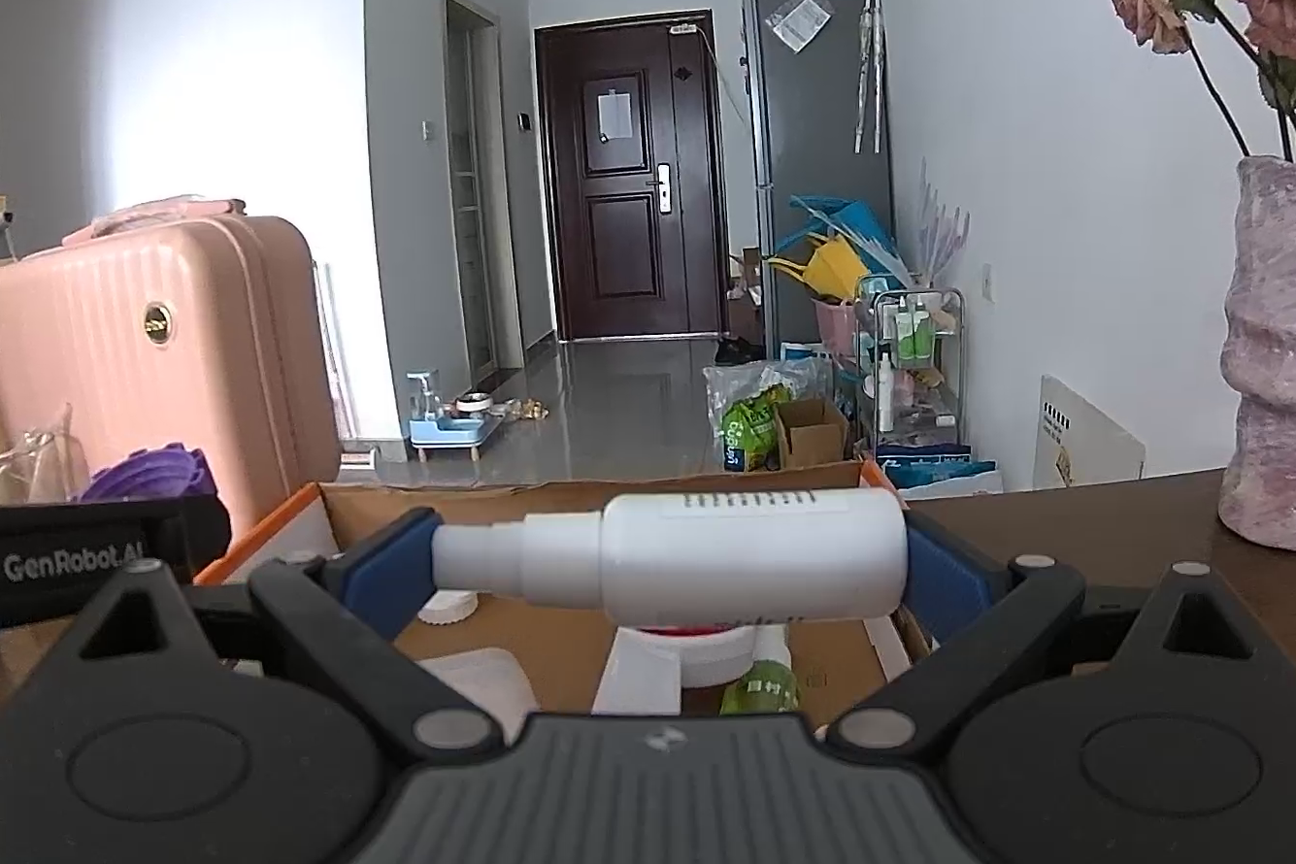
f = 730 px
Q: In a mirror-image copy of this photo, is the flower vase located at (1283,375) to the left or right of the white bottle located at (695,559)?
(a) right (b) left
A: b
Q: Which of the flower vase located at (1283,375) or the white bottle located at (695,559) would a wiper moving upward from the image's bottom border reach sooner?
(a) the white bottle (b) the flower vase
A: a
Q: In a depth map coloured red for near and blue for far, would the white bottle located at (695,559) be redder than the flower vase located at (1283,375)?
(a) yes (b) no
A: a
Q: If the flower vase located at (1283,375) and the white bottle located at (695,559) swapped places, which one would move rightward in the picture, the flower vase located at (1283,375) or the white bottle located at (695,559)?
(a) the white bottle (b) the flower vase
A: a
